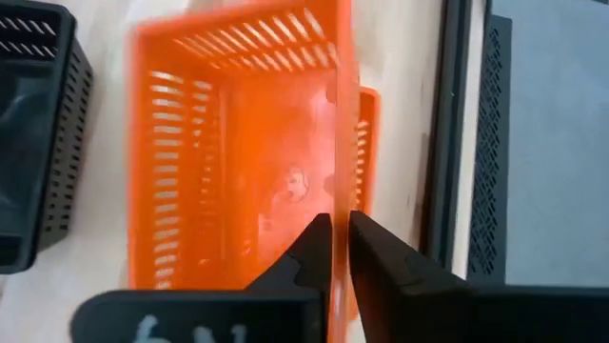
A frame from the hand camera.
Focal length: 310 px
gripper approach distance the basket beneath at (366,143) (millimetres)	123
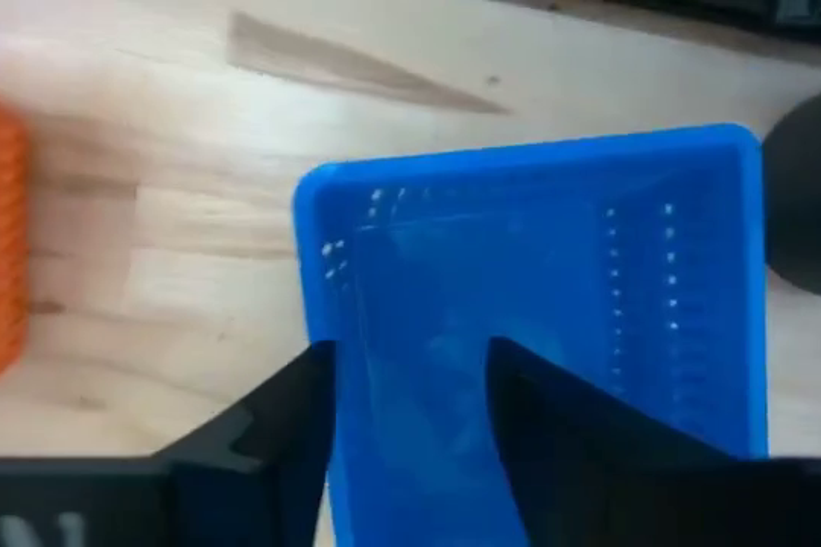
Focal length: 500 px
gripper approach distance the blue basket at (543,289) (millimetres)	77
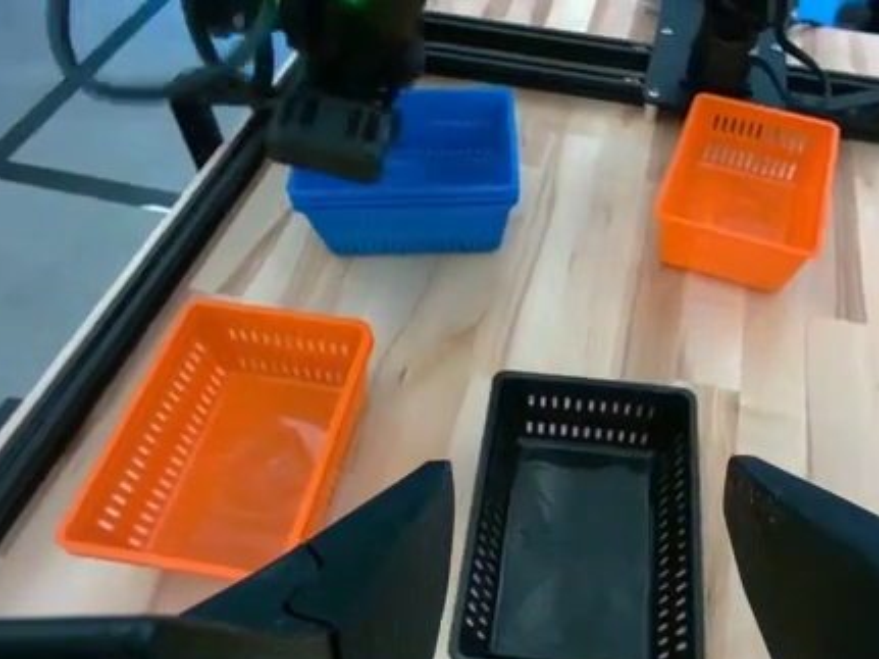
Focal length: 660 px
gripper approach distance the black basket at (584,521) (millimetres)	230
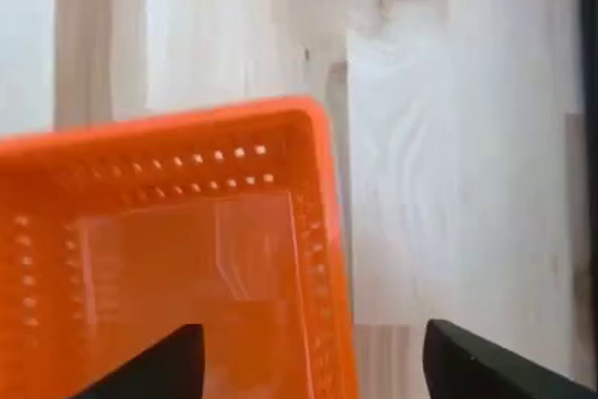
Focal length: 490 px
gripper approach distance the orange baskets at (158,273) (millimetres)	94
